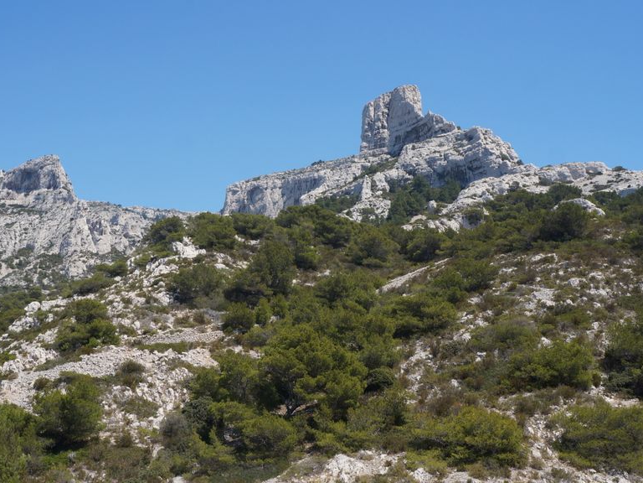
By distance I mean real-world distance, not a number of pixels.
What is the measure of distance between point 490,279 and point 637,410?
61.1 feet

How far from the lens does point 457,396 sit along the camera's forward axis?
2377cm

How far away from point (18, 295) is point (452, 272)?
198 feet

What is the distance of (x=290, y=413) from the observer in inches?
977

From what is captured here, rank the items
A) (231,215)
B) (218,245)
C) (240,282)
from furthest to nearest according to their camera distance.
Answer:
(231,215), (218,245), (240,282)

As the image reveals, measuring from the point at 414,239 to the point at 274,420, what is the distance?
37844mm

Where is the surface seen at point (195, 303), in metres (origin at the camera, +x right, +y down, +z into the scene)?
(-9.64, 4.77, 41.67)

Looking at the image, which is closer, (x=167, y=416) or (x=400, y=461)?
(x=400, y=461)

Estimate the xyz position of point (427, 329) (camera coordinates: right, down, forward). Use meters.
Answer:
(6.14, 5.13, 31.85)

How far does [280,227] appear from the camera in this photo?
60.0 metres

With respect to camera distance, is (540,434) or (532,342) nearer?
(540,434)

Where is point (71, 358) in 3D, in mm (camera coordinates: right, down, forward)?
(-14218, 6646, 30891)

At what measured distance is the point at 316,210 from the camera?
6650 cm

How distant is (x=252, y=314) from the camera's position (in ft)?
123

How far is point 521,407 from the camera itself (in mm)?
21985

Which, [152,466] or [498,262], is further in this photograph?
[498,262]

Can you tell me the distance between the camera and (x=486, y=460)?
61.9ft

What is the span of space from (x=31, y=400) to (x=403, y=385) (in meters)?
17.7

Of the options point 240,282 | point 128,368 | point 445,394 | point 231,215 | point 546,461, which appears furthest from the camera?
point 231,215

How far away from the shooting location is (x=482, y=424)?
1937 centimetres

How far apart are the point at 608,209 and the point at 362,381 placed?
51919 millimetres

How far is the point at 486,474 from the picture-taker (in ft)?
59.9

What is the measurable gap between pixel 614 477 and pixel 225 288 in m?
31.2
